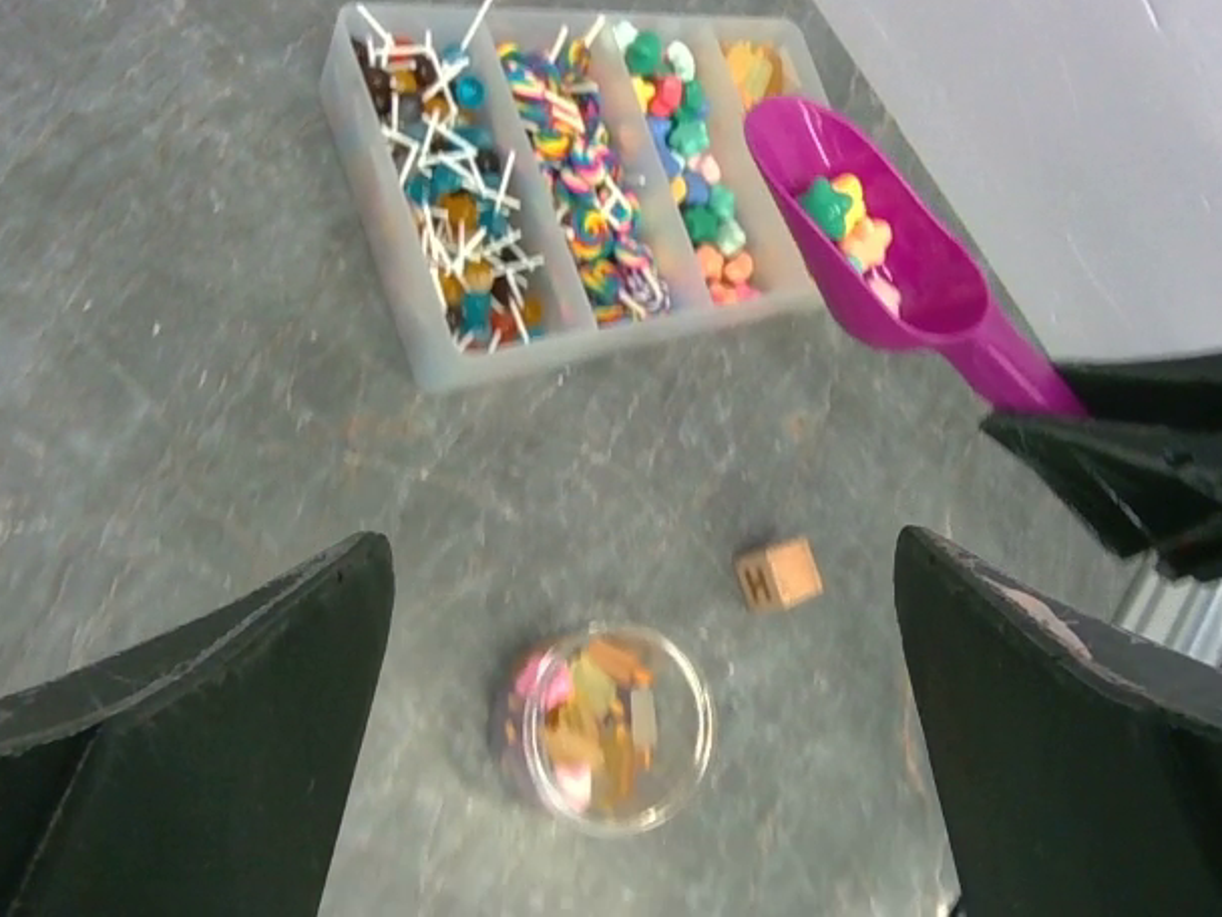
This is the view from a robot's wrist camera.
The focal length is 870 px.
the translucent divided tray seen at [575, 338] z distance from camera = 404 millimeters
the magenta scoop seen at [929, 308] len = 159 millimeters
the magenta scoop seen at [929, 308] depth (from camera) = 354 millimeters
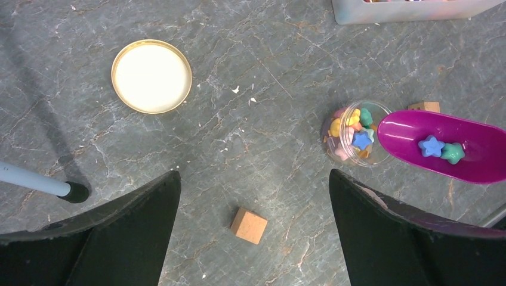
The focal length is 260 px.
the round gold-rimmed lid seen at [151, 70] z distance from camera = 297 millimeters
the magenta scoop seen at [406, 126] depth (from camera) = 277 millimeters
